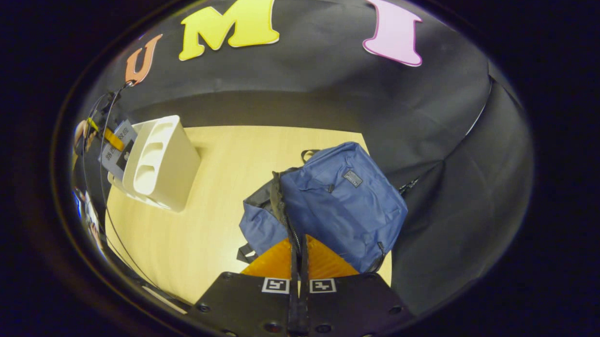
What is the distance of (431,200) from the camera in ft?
1.443

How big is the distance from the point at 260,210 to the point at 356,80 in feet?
1.485

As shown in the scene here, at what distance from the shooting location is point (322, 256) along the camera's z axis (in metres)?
0.098

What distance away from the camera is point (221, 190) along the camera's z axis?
40.0 centimetres

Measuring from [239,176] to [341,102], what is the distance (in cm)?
38.8

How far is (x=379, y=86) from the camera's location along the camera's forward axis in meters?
0.348

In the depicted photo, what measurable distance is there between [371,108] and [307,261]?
1.605 ft

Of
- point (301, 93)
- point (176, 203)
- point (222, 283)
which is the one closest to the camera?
point (222, 283)

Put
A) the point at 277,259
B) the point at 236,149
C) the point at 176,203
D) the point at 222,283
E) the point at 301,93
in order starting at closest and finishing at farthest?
1. the point at 222,283
2. the point at 277,259
3. the point at 176,203
4. the point at 301,93
5. the point at 236,149

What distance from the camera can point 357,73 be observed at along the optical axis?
32.9 cm

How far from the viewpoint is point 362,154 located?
1.312ft

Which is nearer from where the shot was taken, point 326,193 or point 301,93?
point 326,193

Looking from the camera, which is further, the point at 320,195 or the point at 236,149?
the point at 236,149

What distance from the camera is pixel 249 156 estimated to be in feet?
1.562

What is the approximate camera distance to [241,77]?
1.216ft

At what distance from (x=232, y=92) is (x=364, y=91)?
39.0cm

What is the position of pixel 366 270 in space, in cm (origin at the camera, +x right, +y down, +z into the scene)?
(15.0, 24.9, 25.9)

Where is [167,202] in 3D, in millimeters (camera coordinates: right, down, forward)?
(-337, 89, 287)

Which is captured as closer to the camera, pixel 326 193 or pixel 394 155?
pixel 326 193

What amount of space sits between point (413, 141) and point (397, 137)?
67 millimetres

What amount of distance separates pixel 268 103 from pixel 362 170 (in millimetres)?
359

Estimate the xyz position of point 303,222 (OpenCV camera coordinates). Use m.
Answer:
(0.008, 0.130, 0.320)

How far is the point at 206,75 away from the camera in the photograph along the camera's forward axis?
1.157ft
